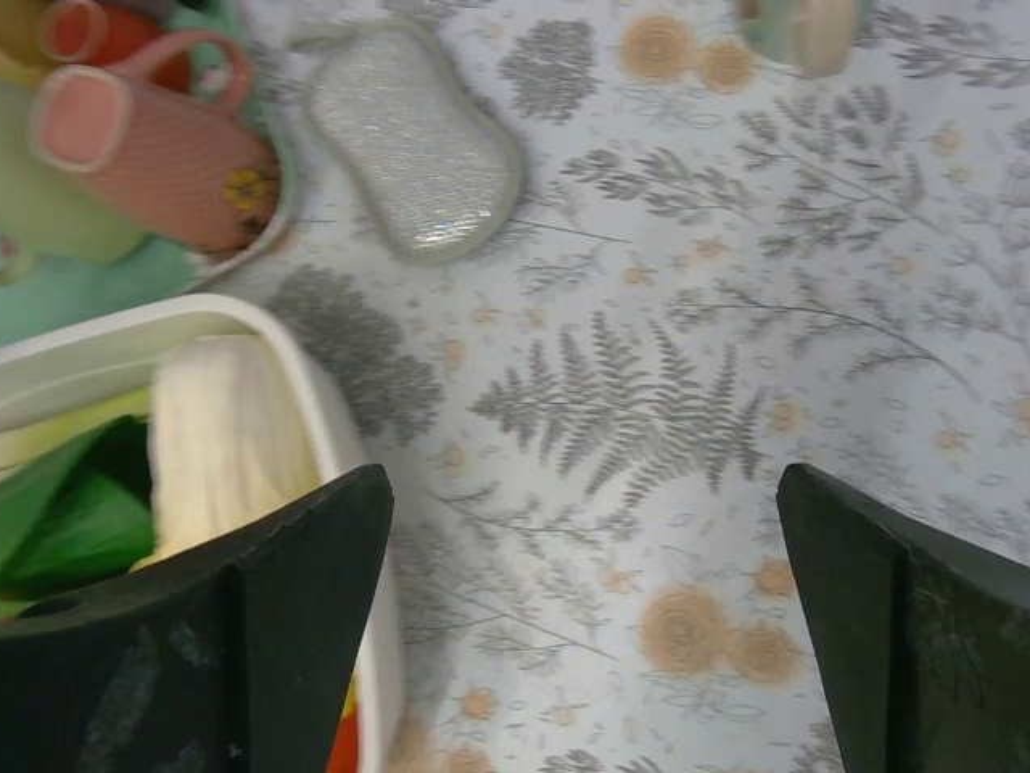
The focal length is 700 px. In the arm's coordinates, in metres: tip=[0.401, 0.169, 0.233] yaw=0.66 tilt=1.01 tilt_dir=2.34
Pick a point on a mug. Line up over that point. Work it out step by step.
Mug: at (161, 152)
Where the gripper would land: (663, 482)
Gap right in the image ~ -0.233 m
Gap up in the image ~ 0.160 m
Image right, in the arm's axes = (cos(yaw), sin(yaw)) = (cos(0.66), sin(0.66)) = (0.790, 0.613)
Image up, in the arm's axes = (-sin(yaw), cos(yaw)) = (-0.613, 0.790)
Move = gap right * image right + gap up * image up = -0.233 * (0.790, 0.613) + 0.160 * (-0.613, 0.790) = (-0.282, -0.016) m
Goal = tip + move = (0.401, 0.169) + (-0.282, -0.016) = (0.119, 0.153) m
Distance to move = sqrt((-0.282)**2 + (-0.016)**2) = 0.282 m
Lined up before moving (within 0.02 m)? 0.282 >= 0.02, so no
